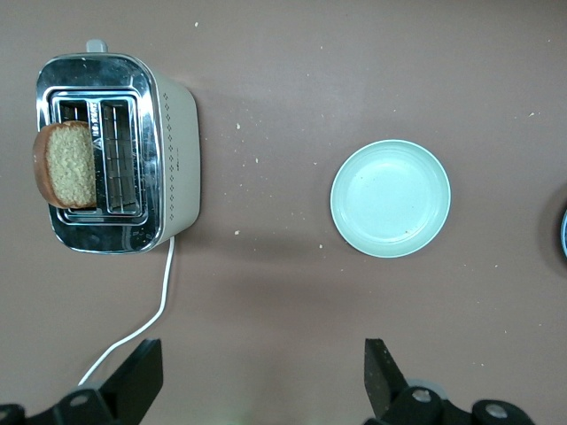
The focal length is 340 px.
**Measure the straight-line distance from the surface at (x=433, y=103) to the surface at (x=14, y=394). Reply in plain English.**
The distance is about 97.3 centimeters.

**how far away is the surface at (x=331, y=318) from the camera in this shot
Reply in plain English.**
Roughly 63.0 centimeters.

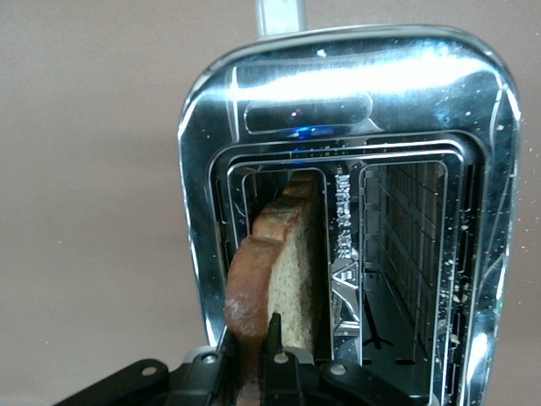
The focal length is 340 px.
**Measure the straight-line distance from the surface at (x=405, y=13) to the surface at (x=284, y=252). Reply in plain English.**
The distance is about 24.9 centimeters.

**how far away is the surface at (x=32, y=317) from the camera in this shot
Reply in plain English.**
Roughly 41.8 centimeters.

